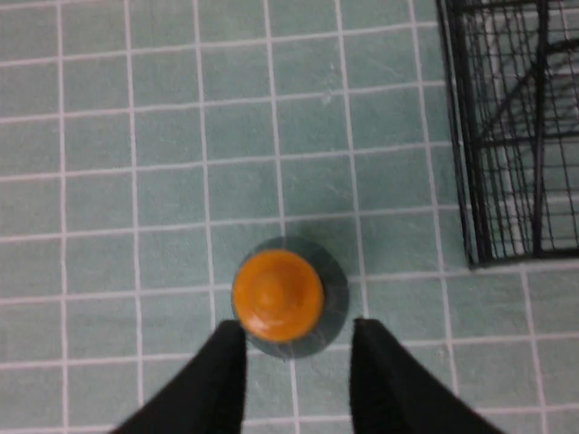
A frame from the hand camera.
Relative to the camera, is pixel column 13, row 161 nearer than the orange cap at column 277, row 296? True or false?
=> false
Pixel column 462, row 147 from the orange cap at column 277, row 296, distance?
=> Best guess: 21.5 centimetres.
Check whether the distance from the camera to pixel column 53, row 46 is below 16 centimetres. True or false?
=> false
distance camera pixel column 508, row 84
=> 35.1 centimetres, roughly.
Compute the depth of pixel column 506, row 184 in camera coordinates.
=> Close to 34.2 centimetres.
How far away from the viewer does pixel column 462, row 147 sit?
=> It's about 34.5 centimetres away.
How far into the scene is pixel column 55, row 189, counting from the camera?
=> It's roughly 36.2 centimetres from the lens.
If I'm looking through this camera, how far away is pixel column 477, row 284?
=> Looks like 33.2 centimetres.
